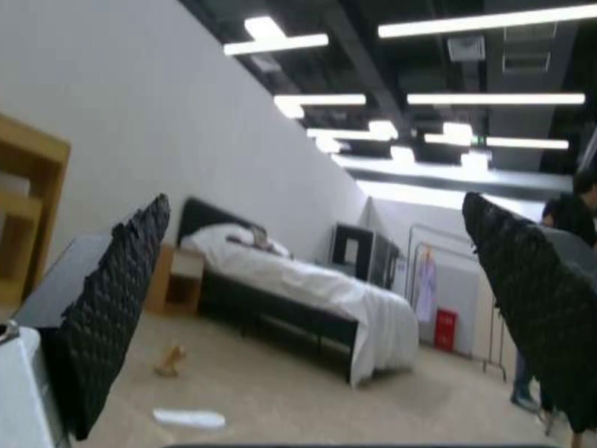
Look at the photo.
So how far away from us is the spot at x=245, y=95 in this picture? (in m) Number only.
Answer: 4.31
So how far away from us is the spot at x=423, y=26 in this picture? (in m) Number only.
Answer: 5.27
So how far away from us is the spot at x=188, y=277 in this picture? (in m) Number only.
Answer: 3.10
